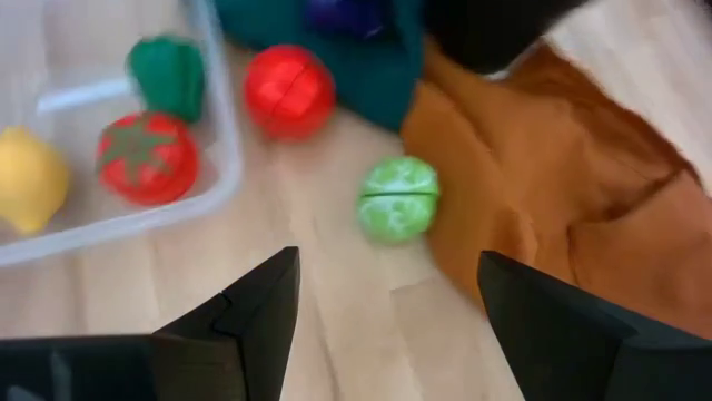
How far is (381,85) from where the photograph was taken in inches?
9.09

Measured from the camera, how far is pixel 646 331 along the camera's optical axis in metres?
0.06

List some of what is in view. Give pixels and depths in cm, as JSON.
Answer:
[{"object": "orange cloth", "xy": [534, 179], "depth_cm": 23.3}, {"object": "red pepper", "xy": [290, 89], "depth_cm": 20.8}, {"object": "green pepper", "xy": [168, 69], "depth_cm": 21.7}, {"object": "tomato", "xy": [148, 157], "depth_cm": 19.6}, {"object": "folded green cloth", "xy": [367, 67], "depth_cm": 23.3}, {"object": "green cabbage", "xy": [399, 198], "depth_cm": 20.5}]

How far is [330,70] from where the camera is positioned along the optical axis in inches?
9.57

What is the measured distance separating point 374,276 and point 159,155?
0.15m

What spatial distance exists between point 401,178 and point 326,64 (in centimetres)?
9.8

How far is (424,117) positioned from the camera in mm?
227

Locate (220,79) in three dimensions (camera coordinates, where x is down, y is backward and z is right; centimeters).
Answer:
(-6.5, -19.2, -7.1)

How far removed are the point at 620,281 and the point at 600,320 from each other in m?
0.19

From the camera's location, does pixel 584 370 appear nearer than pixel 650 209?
Yes

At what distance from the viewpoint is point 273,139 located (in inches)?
10.03

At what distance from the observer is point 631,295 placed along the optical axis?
21.7cm

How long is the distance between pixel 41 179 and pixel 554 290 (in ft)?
0.85

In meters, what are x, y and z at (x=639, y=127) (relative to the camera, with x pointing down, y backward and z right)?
(-0.053, -0.252, 0.201)

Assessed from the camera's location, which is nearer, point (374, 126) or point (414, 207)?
point (414, 207)

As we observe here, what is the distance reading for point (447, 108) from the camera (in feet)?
0.73

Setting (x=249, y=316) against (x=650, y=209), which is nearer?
(x=249, y=316)

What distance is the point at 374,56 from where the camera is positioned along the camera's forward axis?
0.762ft
